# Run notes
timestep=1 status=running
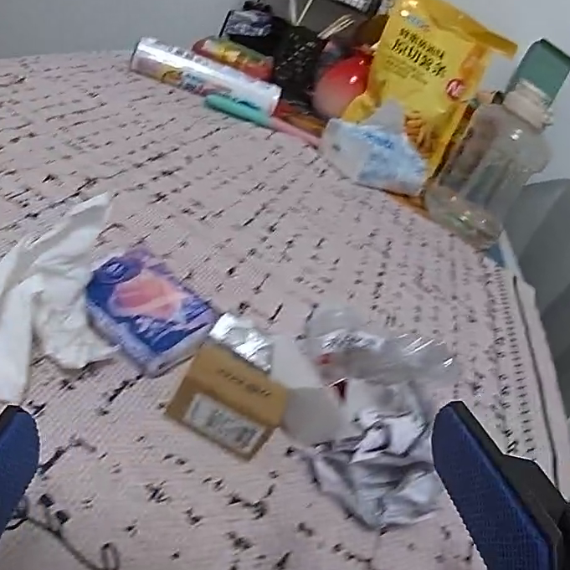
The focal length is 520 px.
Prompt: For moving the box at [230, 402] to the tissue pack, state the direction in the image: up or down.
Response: Up.

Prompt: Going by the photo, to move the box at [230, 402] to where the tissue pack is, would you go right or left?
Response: Left.

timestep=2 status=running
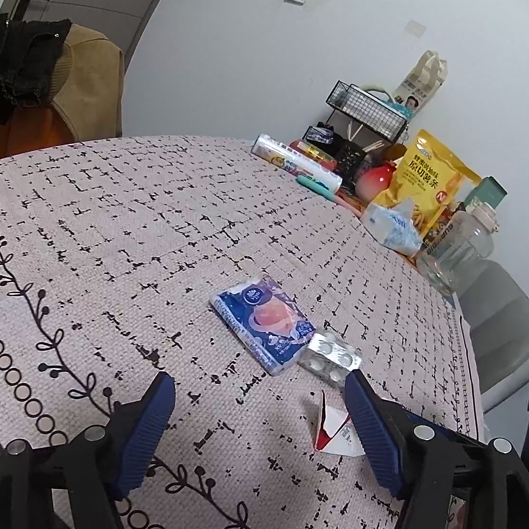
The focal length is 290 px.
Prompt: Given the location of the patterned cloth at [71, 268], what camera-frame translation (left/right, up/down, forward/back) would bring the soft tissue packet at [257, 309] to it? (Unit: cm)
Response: Left by 13.2 centimetres, up by 2.9 centimetres and back by 3.4 centimetres.

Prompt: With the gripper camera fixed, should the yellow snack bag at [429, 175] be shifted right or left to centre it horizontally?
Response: Left.

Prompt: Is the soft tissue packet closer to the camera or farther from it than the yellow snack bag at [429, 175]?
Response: Closer.

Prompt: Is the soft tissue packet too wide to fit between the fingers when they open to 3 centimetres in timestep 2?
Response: Yes.

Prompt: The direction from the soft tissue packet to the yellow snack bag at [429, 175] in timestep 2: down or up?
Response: Up.

